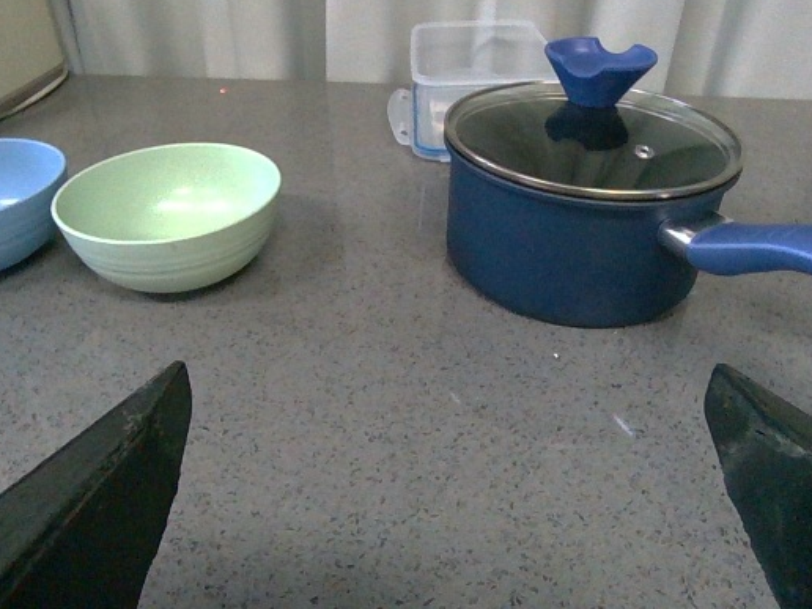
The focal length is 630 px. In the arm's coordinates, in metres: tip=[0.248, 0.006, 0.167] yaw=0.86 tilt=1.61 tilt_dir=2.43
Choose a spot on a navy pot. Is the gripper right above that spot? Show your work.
Navy pot: at (573, 224)
Where the gripper would land: below the image
Error right in the image ≈ 0.081 m
Error up in the image ≈ 0.194 m
Image right, in the arm's axes = (cos(yaw), sin(yaw)) = (cos(0.86), sin(0.86)) = (0.652, 0.758)
Image up, in the arm's axes = (-sin(yaw), cos(yaw)) = (-0.758, 0.652)
Move = error right * image right + error up * image up = 0.081 * (0.652, 0.758) + 0.194 * (-0.758, 0.652) = (-0.094, 0.188) m
New position = tip + move = (0.248, 0.006) + (-0.094, 0.188) = (0.154, 0.194) m
Distance to move = sqrt((-0.094)^2 + 0.188^2) = 0.210 m
Lined up (within 0.02 m)? 0.210 >= 0.02, so no
